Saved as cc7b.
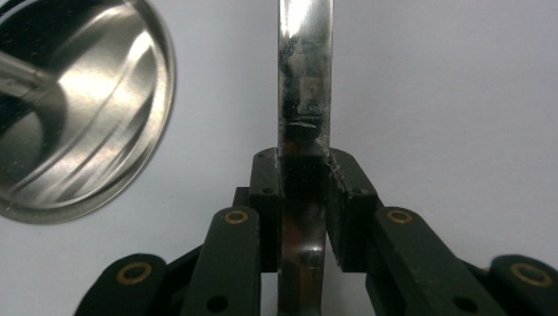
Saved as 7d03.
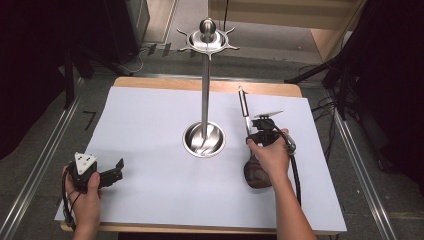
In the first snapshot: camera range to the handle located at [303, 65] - 77 mm
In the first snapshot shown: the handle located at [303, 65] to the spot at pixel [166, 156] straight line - 99 mm
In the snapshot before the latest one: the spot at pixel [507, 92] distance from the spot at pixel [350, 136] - 69 mm
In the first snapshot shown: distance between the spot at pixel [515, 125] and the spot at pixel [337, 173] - 92 mm
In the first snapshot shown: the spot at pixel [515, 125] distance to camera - 121 mm
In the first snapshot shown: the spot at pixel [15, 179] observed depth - 161 mm
